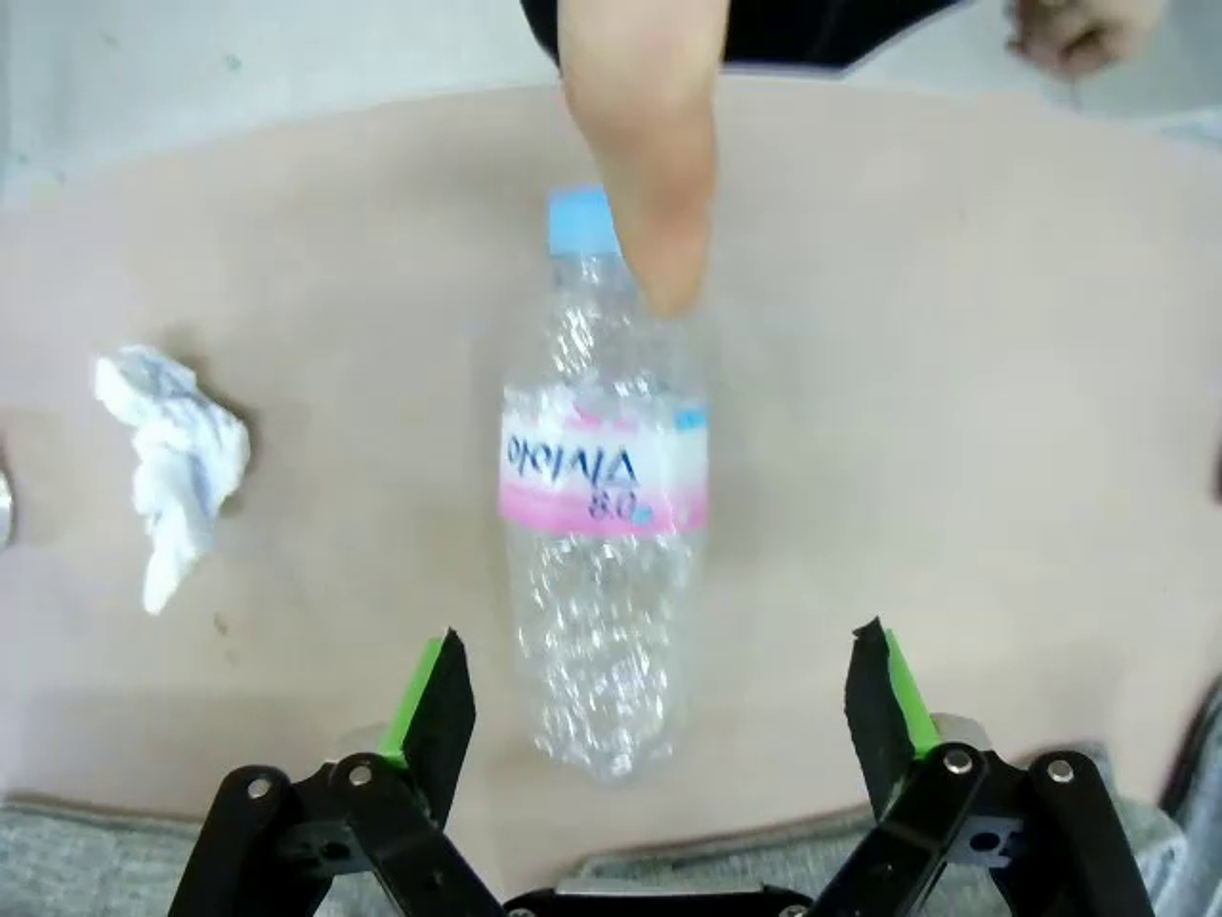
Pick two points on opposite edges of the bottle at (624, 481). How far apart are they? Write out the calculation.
Real size ~ 5.5 cm
Opposite edges: (498, 477), (706, 485)
Apparent size = sqrt((706 - 498)**2 + (485 - 477)**2) = 208 px
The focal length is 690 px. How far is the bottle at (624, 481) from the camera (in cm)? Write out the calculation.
Distance from the camera = focal length * real size / apparent size = 690 * 5.5 / 208 = 18.2 cm
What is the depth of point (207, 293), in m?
0.198
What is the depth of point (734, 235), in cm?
20.7
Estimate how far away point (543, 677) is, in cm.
20.0
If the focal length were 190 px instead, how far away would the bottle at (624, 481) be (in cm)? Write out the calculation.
Distance from the camera = focal length * real size / apparent size = 190 * 5.5 / 208 = 5.0 cm
